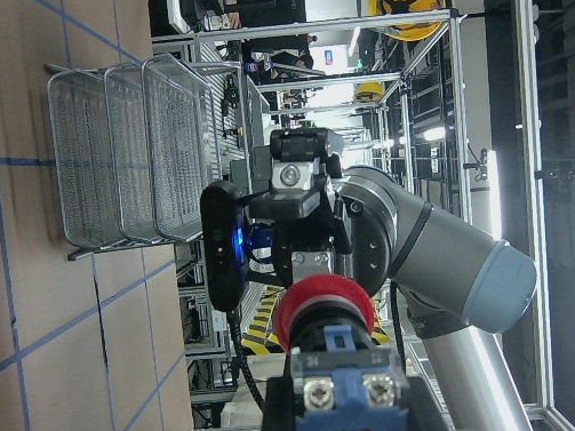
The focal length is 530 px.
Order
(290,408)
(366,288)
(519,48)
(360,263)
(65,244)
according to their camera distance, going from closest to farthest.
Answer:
(290,408) < (366,288) < (360,263) < (65,244) < (519,48)

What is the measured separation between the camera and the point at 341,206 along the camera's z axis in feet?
1.031

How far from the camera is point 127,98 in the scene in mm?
787

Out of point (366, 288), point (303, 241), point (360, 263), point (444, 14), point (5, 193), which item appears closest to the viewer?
point (303, 241)

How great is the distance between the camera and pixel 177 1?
180.4 centimetres

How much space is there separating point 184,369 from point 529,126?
41.39 inches

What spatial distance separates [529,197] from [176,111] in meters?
0.877

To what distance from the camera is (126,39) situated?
3.754 feet

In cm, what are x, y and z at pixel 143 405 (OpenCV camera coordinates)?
(-28.8, 38.0, 106.7)

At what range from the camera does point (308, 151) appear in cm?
27.7

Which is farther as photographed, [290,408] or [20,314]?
[20,314]

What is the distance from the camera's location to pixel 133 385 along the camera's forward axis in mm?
1020

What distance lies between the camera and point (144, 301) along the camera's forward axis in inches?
44.24

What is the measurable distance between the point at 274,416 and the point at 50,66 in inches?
31.76

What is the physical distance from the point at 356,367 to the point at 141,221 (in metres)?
0.713

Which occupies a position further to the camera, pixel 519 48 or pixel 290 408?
pixel 519 48

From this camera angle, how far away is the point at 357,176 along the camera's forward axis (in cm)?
38.9

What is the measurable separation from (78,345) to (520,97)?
3.598 ft

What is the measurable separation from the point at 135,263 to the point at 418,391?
1.025 m

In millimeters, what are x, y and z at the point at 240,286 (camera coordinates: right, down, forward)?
(-29, 44, 329)

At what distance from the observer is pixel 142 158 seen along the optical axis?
79.4cm

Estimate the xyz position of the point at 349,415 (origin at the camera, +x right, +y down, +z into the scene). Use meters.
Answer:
(0.014, 0.046, 0.121)

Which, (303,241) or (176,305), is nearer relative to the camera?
(303,241)
